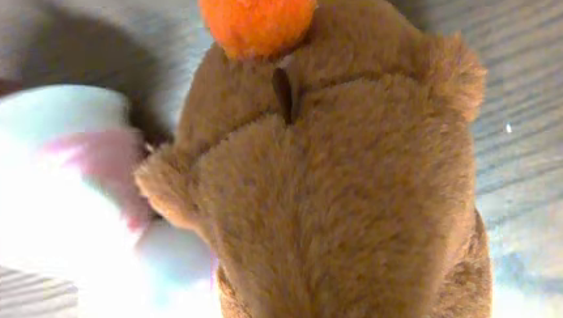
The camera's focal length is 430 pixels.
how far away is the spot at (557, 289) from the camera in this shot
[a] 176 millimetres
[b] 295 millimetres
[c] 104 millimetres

a

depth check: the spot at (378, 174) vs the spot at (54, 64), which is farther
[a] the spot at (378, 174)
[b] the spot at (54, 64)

b

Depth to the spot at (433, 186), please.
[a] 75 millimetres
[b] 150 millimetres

a

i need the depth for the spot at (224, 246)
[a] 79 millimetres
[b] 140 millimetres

a

